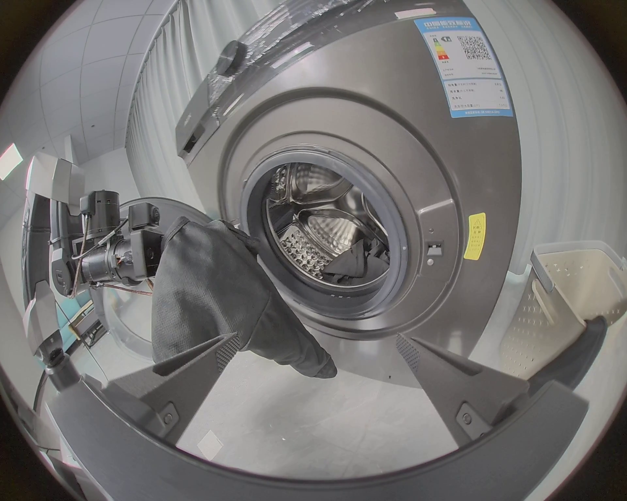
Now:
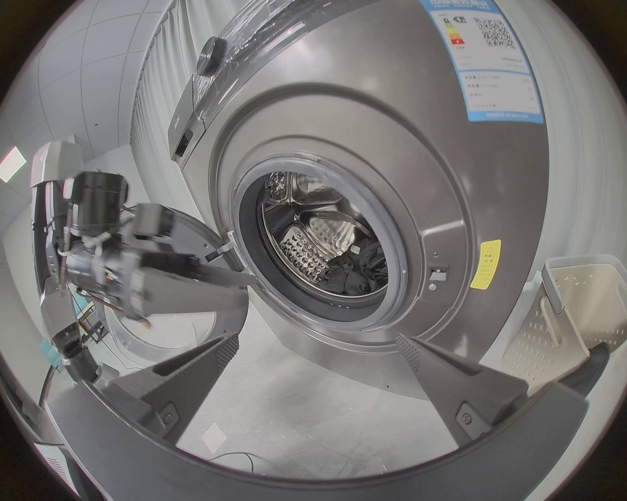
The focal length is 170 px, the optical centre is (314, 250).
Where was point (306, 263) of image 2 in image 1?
[305, 260]
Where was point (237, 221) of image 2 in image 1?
[244, 214]
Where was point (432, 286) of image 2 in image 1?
[430, 261]
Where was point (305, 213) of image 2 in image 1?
[304, 212]
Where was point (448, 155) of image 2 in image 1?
[436, 145]
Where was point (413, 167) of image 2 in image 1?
[408, 156]
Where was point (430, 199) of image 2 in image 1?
[423, 182]
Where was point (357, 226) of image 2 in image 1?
[354, 223]
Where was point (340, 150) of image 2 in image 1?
[347, 143]
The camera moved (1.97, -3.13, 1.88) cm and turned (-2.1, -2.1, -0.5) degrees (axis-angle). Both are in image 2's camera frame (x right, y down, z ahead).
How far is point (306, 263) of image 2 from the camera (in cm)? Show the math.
In image 1: (305, 260)
Lens distortion: small
Without the rotation = (305, 260) rotated by (2.1, 2.1, 0.5) degrees = (311, 254)
Shift in y = 254 - 263 = -9 px, too small to triangulate
Depth: about 53.5 cm
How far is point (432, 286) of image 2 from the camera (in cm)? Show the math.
In image 1: (430, 261)
Lens distortion: too large to triangulate
Depth: about 16.6 cm
